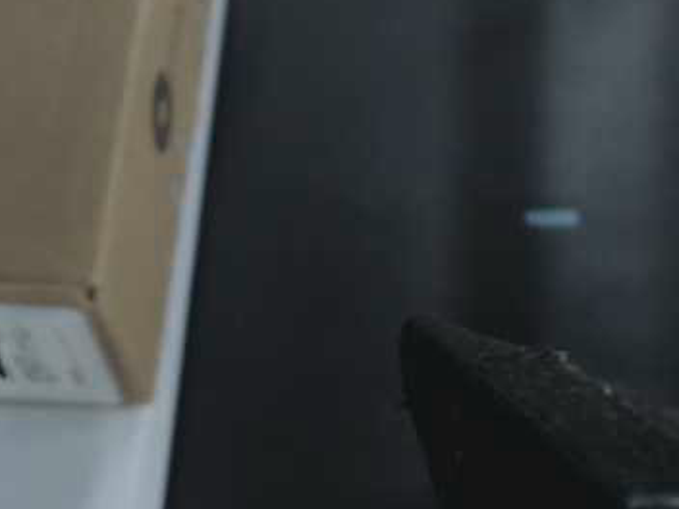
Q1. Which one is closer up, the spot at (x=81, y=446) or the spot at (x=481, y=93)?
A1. spot at (x=81, y=446)

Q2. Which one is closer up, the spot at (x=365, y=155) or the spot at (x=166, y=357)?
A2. spot at (x=166, y=357)

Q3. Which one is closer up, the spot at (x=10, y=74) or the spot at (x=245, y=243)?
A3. spot at (x=10, y=74)

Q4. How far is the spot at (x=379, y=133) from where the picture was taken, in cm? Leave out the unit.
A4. 46.4

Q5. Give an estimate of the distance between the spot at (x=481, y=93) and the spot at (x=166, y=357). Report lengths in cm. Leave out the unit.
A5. 16.6

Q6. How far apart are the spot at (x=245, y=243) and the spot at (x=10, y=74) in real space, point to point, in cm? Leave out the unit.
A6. 13.6

